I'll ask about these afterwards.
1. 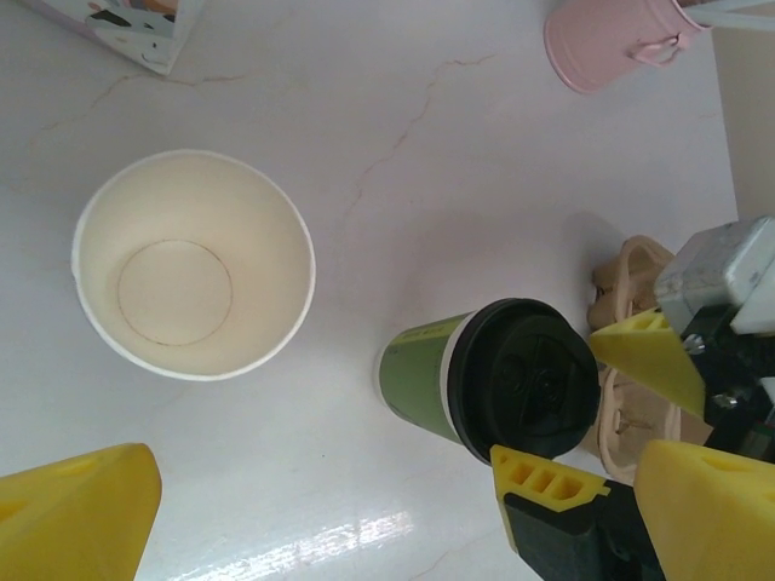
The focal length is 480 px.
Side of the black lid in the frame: right.
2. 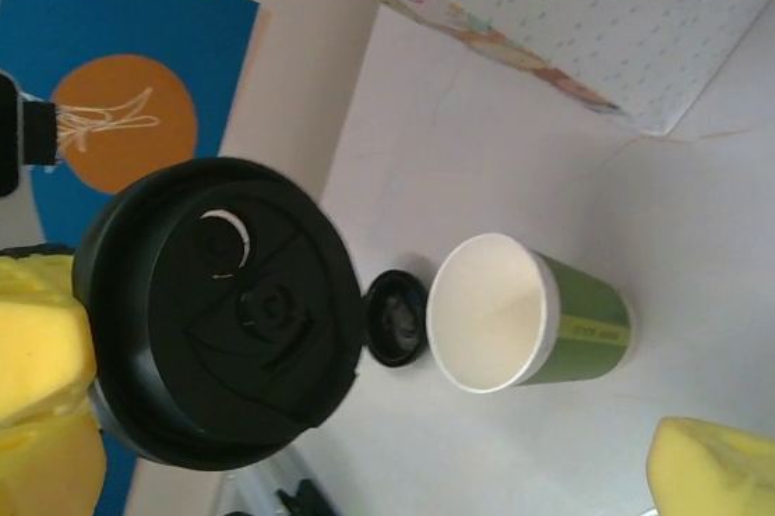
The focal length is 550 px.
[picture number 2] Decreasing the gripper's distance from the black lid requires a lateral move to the left.
